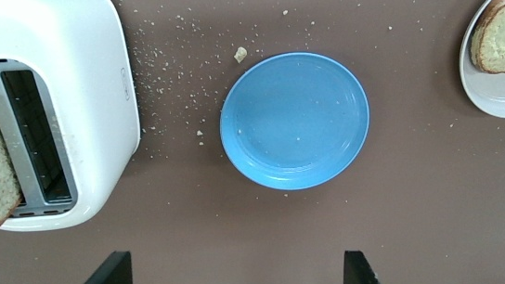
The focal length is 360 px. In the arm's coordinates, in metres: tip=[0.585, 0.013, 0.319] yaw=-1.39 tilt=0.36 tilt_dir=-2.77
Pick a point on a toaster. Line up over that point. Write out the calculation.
Toaster: pixel (45, 49)
Spot straight below the gripper: (233, 63)
Gap right in the image ≈ -0.144 m
Gap up in the image ≈ 0.063 m
Image right, in the arm's axes = (cos(yaw), sin(yaw)) = (cos(-1.39), sin(-1.39)) = (0.180, -0.984)
Image up, in the arm's axes = (-sin(yaw), cos(yaw)) = (0.984, 0.180)
Move = gap right × image right + gap up × image up = -0.144 × (0.180, -0.984) + 0.063 × (0.984, 0.180) = (0.036, 0.153) m
Target = tip + move = (0.585, 0.013) + (0.036, 0.153) = (0.621, 0.166) m
Length of the move = √(0.036² + 0.153²) = 0.157 m
Lined up already (within 0.02 m)? 0.157 ≥ 0.02, so no
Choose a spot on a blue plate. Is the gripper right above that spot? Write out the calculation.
Blue plate: pixel (294, 118)
Spot straight below the gripper: (233, 63)
Gap right in the image ≈ 0.078 m
Gap up in the image ≈ -0.078 m
Image right, in the arm's axes = (cos(yaw), sin(yaw)) = (cos(-1.39), sin(-1.39)) = (0.180, -0.984)
Image up, in the arm's axes = (-sin(yaw), cos(yaw)) = (0.984, 0.180)
Move = gap right × image right + gap up × image up = 0.078 × (0.180, -0.984) + (-0.078) × (0.984, 0.180) = (-0.063, -0.091) m
Target = tip + move = (0.585, 0.013) + (-0.063, -0.091) = (0.522, -0.078) m
Length of the move = √((-0.063)² + (-0.091)²) = 0.111 m
Lined up (within 0.02 m)? 0.111 ≥ 0.02, so no
